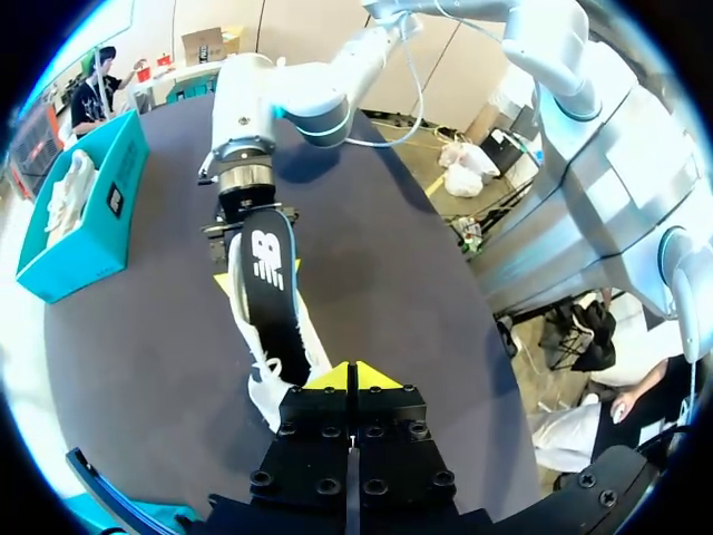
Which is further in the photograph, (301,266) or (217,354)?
(301,266)

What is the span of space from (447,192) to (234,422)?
2036mm

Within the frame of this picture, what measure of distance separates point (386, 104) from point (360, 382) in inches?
100.65

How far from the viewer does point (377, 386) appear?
0.305ft

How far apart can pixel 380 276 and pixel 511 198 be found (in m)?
1.065

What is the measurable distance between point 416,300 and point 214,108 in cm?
45.1

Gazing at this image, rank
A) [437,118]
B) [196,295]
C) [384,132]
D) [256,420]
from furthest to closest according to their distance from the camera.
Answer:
[437,118] > [384,132] > [196,295] > [256,420]

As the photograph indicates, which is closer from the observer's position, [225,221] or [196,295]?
[225,221]

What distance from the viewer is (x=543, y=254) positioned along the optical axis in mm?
497

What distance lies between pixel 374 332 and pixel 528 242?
54.1 cm

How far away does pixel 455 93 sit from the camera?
1.801 m

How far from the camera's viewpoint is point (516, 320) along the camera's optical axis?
1.011 m

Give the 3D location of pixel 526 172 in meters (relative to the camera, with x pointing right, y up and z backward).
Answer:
(2.011, 1.179, -2.025)

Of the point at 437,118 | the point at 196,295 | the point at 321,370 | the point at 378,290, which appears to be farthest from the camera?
the point at 437,118

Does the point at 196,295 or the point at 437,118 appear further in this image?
the point at 437,118

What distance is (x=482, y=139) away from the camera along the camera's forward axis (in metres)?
2.063

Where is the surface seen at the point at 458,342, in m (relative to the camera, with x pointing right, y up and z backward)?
(0.184, -0.123, -0.376)

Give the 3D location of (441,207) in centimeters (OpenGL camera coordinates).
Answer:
(67.8, 50.5, -169.3)

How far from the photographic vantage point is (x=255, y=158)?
0.820 feet

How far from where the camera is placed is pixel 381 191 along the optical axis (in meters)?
0.478

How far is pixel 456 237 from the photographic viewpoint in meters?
1.118

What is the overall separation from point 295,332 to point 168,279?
0.250 metres

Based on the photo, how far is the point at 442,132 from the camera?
2331 mm
